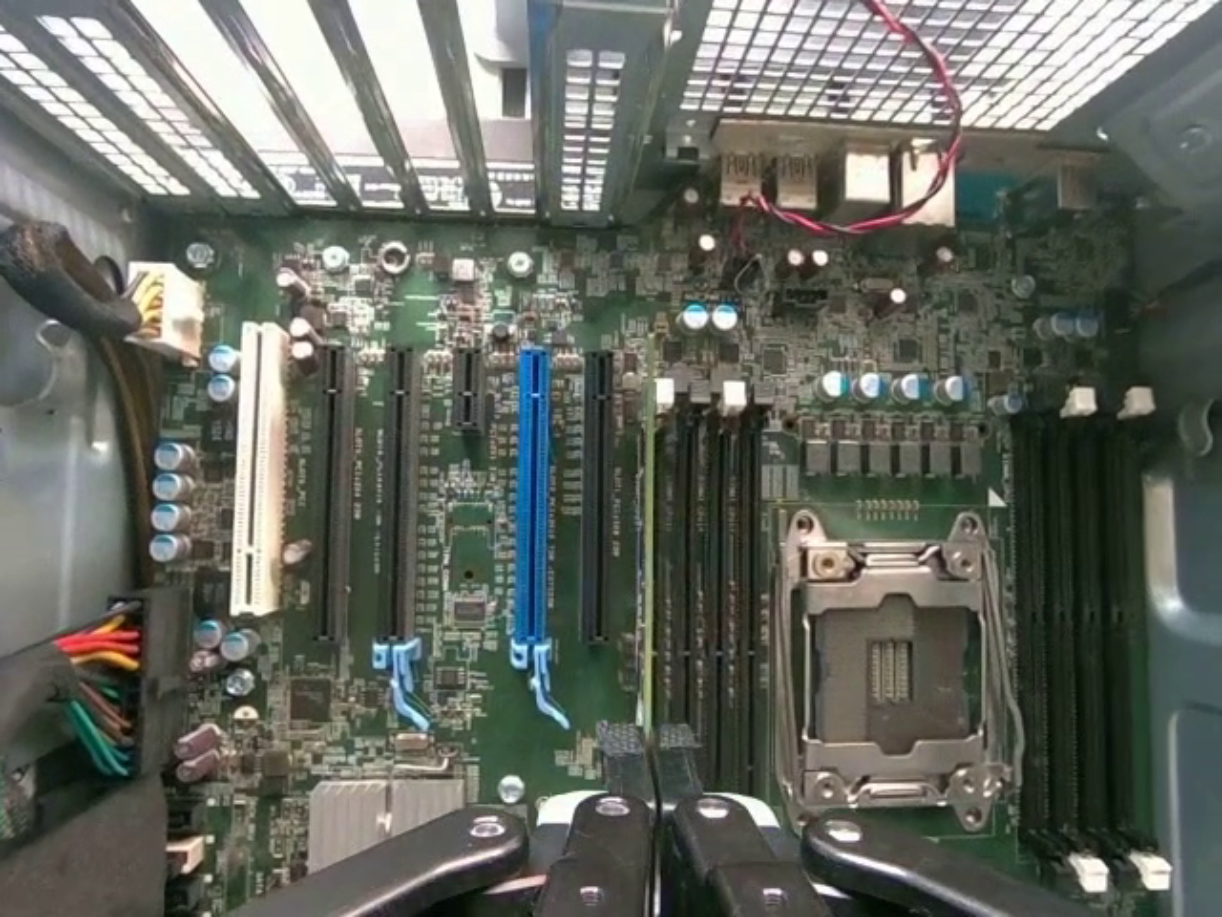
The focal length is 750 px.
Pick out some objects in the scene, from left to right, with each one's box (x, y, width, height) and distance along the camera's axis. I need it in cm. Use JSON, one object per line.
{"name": "multicolored wire bundle", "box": [55, 615, 86, 163], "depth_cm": 19.2}
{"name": "multicolored wire bundle", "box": [124, 271, 40, 65], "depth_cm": 20.5}
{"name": "green computer motherboard", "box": [162, 208, 970, 707], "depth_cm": 23.2}
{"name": "white expansion slot", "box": [231, 323, 57, 292], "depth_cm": 21.6}
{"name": "black RAM slot", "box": [315, 344, 42, 298], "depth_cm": 22.5}
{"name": "black RAM slot", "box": [378, 346, 42, 294], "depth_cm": 22.7}
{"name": "black RAM slot", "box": [453, 348, 32, 86], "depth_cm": 23.0}
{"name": "blue expansion slot", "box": [510, 348, 59, 382], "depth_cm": 22.6}
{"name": "black RAM slot", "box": [580, 352, 35, 292], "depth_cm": 23.5}
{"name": "black RAM slot", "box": [670, 403, 29, 327], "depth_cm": 23.8}
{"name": "black RAM slot", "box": [685, 403, 33, 376], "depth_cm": 23.4}
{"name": "black RAM slot", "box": [703, 411, 34, 378], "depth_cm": 24.0}
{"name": "black RAM slot", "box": [727, 409, 37, 386], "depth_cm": 24.1}
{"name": "black RAM slot", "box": [1012, 415, 40, 435], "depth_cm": 24.4}
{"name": "black RAM slot", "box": [1044, 422, 37, 415], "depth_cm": 24.7}
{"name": "black RAM slot", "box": [1065, 420, 46, 413], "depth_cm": 24.9}
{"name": "black RAM slot", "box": [1102, 420, 47, 426], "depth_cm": 25.0}

